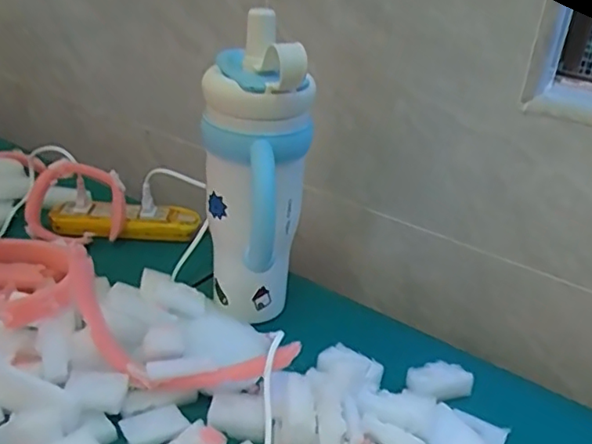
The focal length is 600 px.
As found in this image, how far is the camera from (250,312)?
1.997 ft

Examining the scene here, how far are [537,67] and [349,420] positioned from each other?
15.39 inches

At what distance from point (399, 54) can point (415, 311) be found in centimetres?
32.5

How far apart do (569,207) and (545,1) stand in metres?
0.209

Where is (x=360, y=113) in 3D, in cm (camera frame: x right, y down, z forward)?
(7.8, -13.1, 73.8)

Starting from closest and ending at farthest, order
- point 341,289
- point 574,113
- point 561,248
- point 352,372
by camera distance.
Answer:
point 352,372 → point 574,113 → point 561,248 → point 341,289

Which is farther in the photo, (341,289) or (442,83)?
(341,289)

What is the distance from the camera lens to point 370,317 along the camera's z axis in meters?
0.741

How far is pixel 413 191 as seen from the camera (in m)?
0.739

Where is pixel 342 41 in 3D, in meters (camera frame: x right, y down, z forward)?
(0.055, -0.212, 0.717)

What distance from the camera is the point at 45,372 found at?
468mm

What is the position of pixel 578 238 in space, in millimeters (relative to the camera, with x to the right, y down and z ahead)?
(300, 18, 646)

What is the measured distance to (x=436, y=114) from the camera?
0.688 meters

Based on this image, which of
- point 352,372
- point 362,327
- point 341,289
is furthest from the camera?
point 341,289

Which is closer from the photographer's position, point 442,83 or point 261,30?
point 261,30

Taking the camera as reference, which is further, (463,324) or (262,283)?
(463,324)

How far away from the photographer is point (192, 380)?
49.7cm

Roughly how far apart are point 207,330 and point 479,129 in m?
0.363

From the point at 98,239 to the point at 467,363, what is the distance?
18.87 inches

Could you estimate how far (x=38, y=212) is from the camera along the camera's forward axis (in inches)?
29.06

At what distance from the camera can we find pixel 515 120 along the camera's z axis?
0.635 metres

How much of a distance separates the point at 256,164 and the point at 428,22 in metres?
0.295

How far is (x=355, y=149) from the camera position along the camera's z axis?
756 mm
